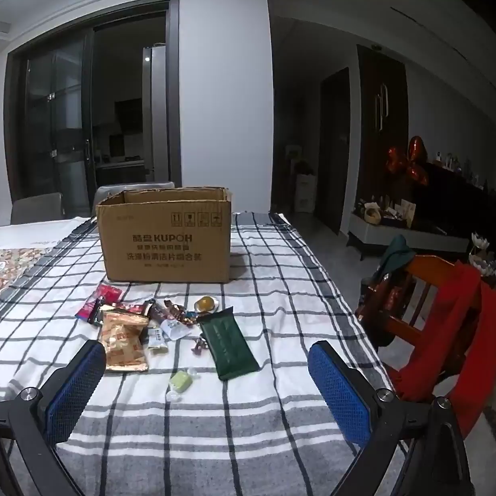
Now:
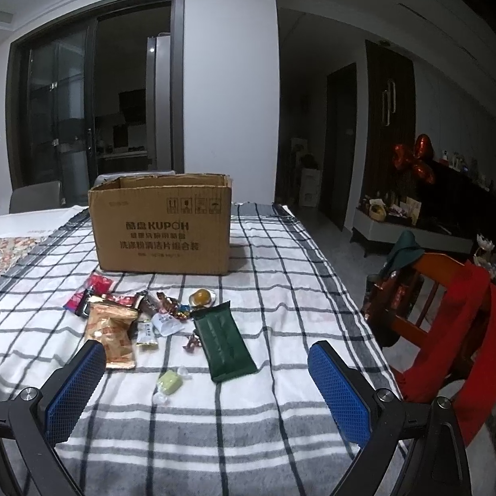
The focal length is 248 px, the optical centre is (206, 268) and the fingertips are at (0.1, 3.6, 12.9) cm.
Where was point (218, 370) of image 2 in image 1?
[224, 369]
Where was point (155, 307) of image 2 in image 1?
[163, 314]
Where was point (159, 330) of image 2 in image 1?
[168, 334]
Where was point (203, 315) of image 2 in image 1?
[209, 320]
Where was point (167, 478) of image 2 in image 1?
[182, 467]
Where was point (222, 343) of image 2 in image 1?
[227, 345]
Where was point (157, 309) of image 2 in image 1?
[165, 316]
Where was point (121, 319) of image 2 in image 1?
[134, 326]
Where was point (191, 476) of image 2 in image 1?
[204, 464]
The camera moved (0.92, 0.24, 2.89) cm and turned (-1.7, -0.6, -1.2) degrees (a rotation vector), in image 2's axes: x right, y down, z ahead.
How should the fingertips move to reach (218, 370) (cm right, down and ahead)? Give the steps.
Match in image 1: (224, 369)
Lens distortion: small
With the camera's turn undone = (224, 369) rotated by (1.7, 0.6, 1.2) degrees = (224, 361)
Parallax in y = 361 - 370 = -9 px, too small to triangulate
Estimated depth ≈ 24.7 cm
Right of the camera ≈ 1.2 cm
Down from the camera ≈ 10.8 cm
Offset = (right, down, depth) - fingertips = (1.2, 10.8, 24.7) - (0.1, 3.6, 12.9) = (1.1, 7.2, 11.8) cm
Between the fingers? no
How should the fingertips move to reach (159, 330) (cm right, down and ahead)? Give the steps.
Match in image 1: (168, 334)
Lens distortion: small
With the camera's turn undone = (168, 334) rotated by (1.7, 0.6, 1.2) degrees = (170, 325)
Parallax in x = 170 - 159 = 11 px
Pixels from centre = 170 - 206 = -36 px
Depth = (focal length × move right - pixels from centre × move ahead) / parallax = (248 × 0.92 - (-36) × 2.89) / 11 = (228.16 - (-104.04)) / 11 = 332.2 / 11 = 30.2 cm
Right of the camera ≈ -5.9 cm
Down from the camera ≈ 7.8 cm
Offset = (right, down, depth) - fingertips = (-5.9, 7.8, 30.2) - (0.1, 3.6, 12.9) = (-6.0, 4.2, 17.3) cm
Between the fingers? no
